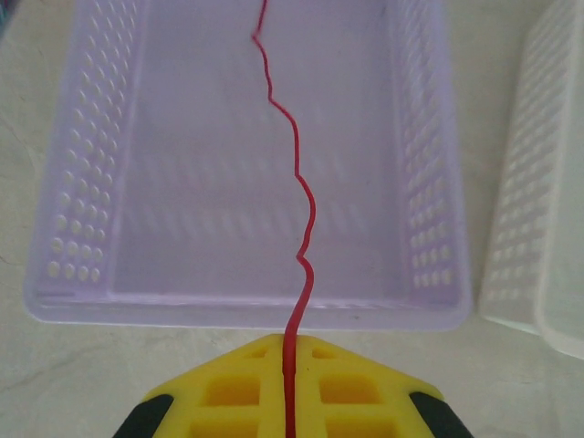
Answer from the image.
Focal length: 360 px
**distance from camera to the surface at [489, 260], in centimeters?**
Looks like 27.6 centimeters.

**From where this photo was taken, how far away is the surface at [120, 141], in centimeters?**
The camera is 29.4 centimeters from the surface at [120, 141].

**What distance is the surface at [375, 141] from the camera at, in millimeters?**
About 306 millimeters from the camera.

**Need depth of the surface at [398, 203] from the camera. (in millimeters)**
293 millimeters.

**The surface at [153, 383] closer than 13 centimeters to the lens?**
no

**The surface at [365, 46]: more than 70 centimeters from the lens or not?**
no

